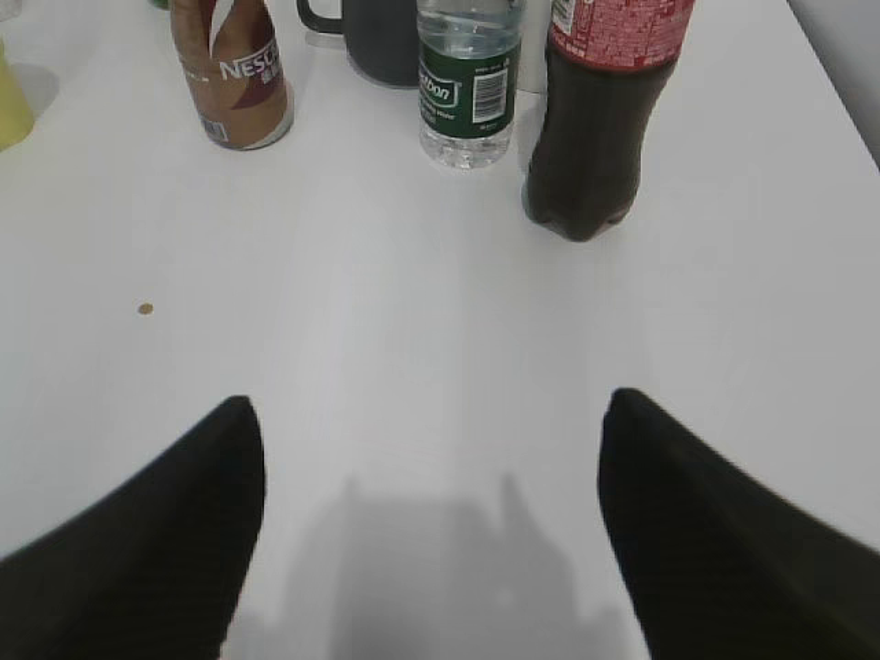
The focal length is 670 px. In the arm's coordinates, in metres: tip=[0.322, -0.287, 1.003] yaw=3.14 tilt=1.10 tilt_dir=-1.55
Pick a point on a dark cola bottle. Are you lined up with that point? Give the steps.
Dark cola bottle: at (601, 112)
Spot straight below the gripper: (457, 646)
Offset right in the picture ≈ 0.074 m
Offset up in the picture ≈ 0.197 m
Picture right, in the arm's axes = (cos(yaw), sin(yaw)) = (cos(3.14), sin(3.14)) = (-1.000, 0.002)
Picture up, in the arm's axes = (-sin(yaw), cos(yaw)) = (-0.002, -1.000)
Move = offset right × picture right + offset up × picture up = 0.074 × (-1.000, 0.002) + 0.197 × (-0.002, -1.000) = (-0.074, -0.197) m
Goal = tip + move = (0.322, -0.287) + (-0.074, -0.197) = (0.248, -0.484) m
Distance to move = √((-0.074)² + (-0.197)²) = 0.210 m
Lined up (within 0.02 m)? 0.210 ≥ 0.02, so no
